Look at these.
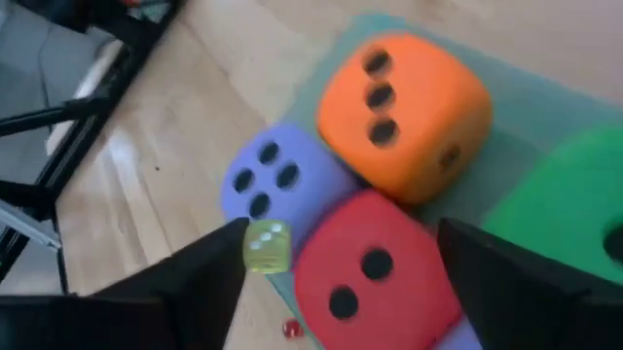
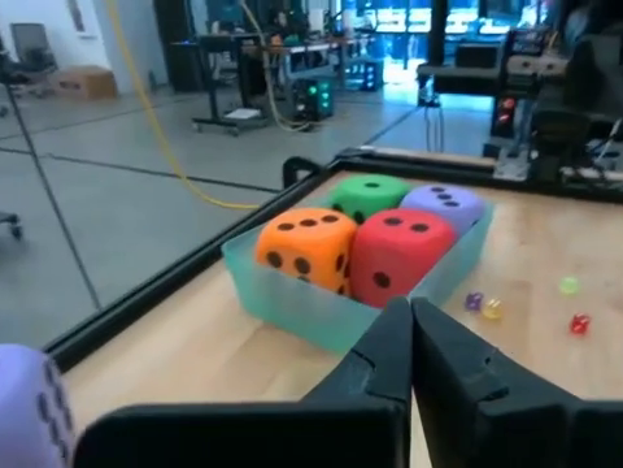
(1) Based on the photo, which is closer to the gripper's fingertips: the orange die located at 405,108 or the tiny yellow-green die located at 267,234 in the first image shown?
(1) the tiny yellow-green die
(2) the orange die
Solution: (1)
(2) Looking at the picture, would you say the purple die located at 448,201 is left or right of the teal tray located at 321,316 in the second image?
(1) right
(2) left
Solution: (1)
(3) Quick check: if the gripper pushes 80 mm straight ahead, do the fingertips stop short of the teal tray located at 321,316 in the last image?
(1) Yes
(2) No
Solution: (1)
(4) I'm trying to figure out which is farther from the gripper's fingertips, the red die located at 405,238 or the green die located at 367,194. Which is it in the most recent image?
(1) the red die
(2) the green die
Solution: (2)
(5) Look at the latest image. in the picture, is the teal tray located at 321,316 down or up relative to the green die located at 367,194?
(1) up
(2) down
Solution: (2)
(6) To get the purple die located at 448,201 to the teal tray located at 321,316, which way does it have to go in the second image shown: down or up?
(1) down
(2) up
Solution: (1)
